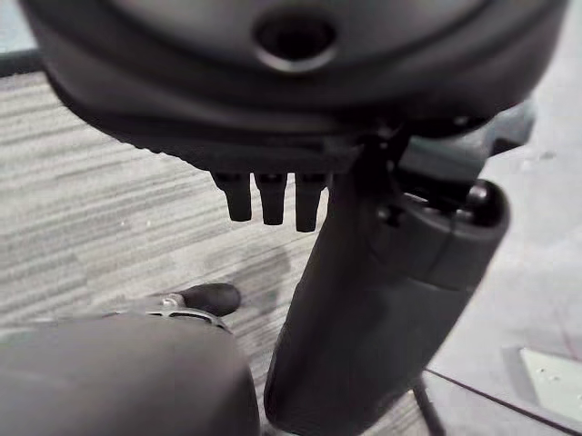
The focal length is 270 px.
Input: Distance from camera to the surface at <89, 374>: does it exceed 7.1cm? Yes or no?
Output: Yes
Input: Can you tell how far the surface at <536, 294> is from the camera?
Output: Around 32.8cm
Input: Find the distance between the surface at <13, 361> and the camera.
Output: Around 12.1cm
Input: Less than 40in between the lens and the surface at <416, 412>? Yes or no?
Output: Yes
